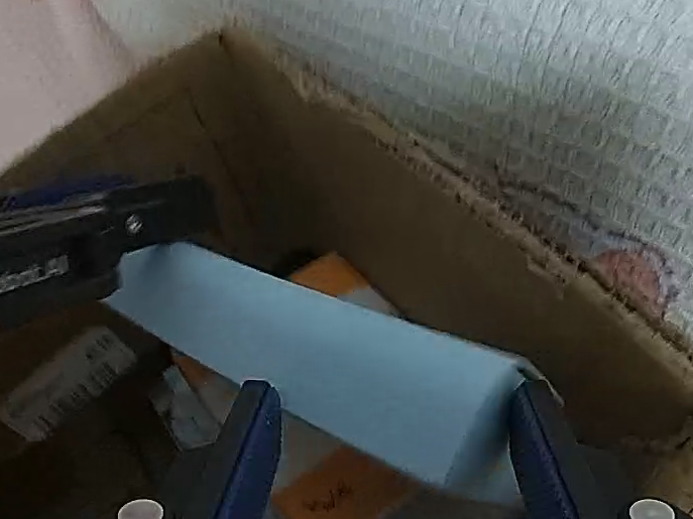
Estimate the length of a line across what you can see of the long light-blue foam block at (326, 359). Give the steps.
True size ~ 3.0 cm
Endpoints: (304, 423), (346, 302)
Apparent size = sqrt((346 - 304)**2 + (423 - 302)**2) = 128 px
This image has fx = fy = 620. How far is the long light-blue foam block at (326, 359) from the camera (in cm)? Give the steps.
Depth = focal length * true size / apparent size = 620 * 3.0 / 128 = 14.5 cm
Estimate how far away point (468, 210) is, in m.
0.17
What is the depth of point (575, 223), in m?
0.19
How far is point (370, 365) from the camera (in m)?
0.13
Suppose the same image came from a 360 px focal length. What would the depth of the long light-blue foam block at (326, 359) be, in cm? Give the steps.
Depth = focal length * true size / apparent size = 360 * 3.0 / 128 = 8.4 cm
